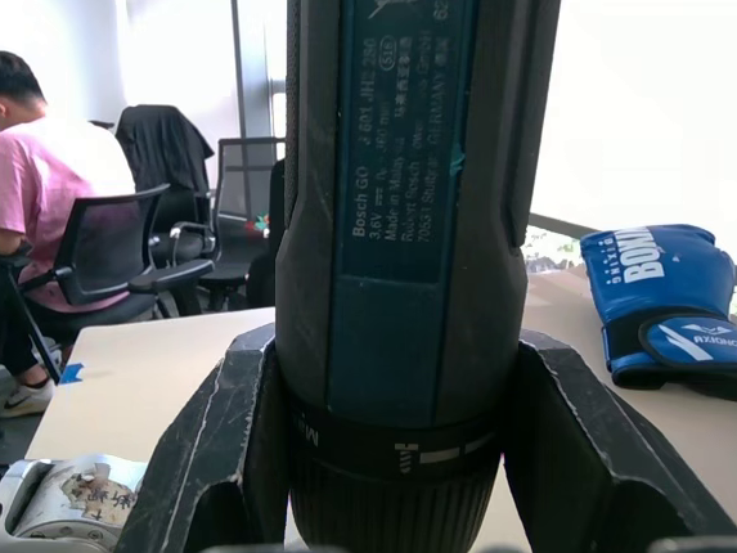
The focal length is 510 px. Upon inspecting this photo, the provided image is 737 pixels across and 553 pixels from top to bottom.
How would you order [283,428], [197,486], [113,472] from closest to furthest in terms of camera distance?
[197,486] → [283,428] → [113,472]

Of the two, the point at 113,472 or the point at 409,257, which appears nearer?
the point at 409,257

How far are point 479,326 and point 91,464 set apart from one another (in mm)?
238

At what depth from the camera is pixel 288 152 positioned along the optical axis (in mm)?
67

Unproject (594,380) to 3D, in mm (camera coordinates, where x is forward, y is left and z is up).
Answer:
(69, -31, -14)

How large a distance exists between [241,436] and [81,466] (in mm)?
223

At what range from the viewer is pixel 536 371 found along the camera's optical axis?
0.073 meters

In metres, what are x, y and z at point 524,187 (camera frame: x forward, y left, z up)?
(0.065, -0.020, 0.011)

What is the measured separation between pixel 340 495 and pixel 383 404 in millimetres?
18

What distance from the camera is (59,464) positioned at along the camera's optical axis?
0.236 metres

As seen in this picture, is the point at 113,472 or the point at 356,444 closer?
the point at 356,444

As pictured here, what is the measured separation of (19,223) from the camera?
53.01 inches

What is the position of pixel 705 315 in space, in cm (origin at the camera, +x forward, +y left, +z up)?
(50.2, -33.0, -3.8)

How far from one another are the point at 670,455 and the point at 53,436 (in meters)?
0.448

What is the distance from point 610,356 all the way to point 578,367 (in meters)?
0.485

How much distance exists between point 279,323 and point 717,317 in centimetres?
55.8

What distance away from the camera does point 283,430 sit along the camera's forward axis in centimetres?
7.8

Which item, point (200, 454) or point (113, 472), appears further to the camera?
point (113, 472)

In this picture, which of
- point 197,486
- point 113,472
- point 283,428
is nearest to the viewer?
point 197,486

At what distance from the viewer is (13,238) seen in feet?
4.456

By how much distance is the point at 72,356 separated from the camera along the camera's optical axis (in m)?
0.532

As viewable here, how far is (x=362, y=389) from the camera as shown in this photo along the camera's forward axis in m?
0.069

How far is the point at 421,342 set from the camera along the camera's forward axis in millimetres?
66
